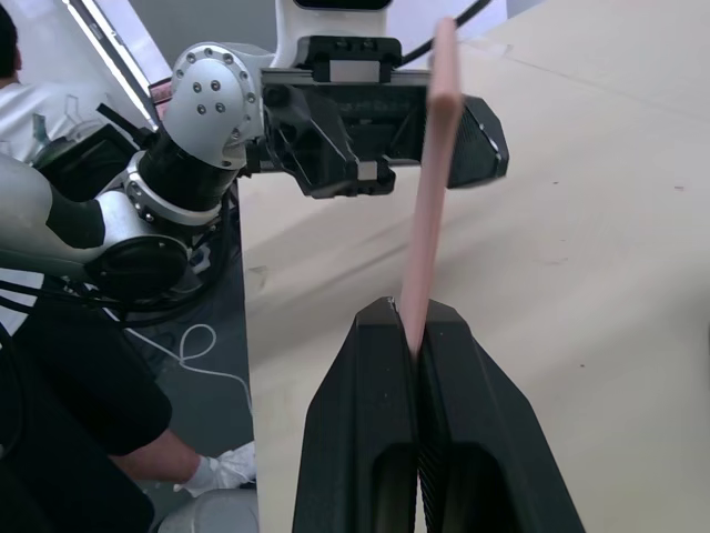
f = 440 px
point (317, 31) or point (137, 223) nearer to camera
Point (317, 31) is closer.

Point (446, 512): less than 9 cm from camera? Yes or no?
Yes

How far does point (337, 299) lie from the point of view of this shot? In cm, please.
I'd say 33.0 cm.

What's the depth to point (336, 241)? In cm, please.
38.7 cm.

